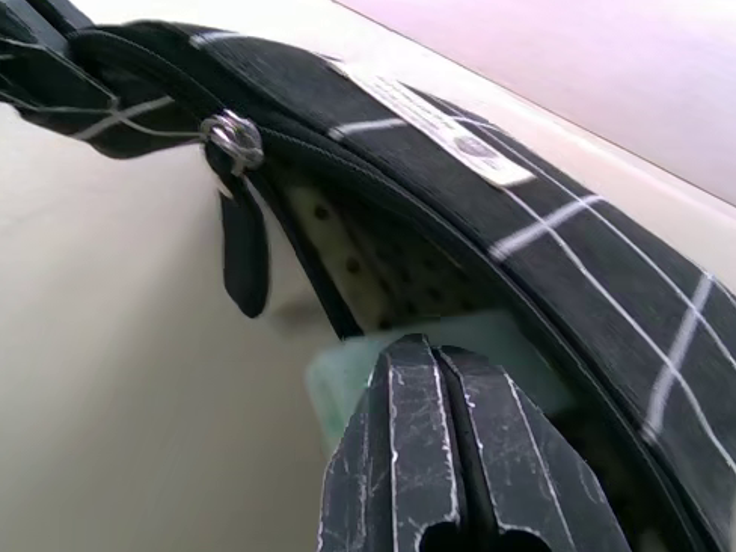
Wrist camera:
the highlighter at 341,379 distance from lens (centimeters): 13
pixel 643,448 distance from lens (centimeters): 9
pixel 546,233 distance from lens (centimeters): 12
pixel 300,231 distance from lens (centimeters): 13
